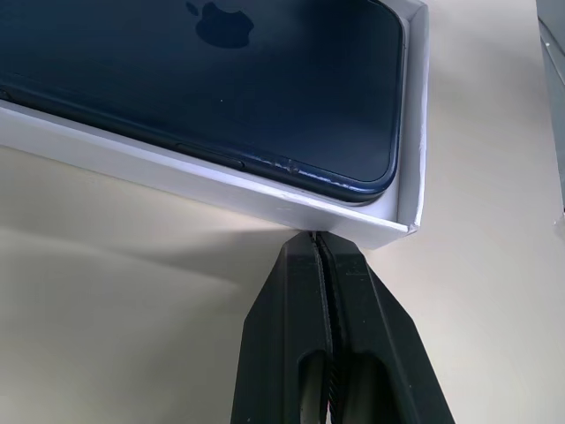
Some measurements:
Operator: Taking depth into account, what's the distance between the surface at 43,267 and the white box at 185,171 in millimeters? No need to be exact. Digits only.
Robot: 41
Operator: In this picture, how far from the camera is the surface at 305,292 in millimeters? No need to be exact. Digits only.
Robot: 66
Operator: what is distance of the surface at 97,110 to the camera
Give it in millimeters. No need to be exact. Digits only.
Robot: 77
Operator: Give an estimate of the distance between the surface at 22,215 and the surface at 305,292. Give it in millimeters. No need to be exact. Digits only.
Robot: 71
